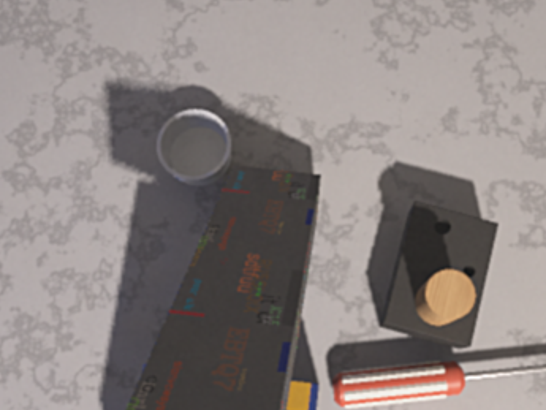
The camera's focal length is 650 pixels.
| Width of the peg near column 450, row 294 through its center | 2 centimeters |
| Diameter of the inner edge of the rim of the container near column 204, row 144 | 4 centimeters |
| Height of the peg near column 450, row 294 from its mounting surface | 3 centimeters |
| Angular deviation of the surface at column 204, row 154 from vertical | 90° |
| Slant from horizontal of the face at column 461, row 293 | 0° |
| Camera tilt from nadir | 16° |
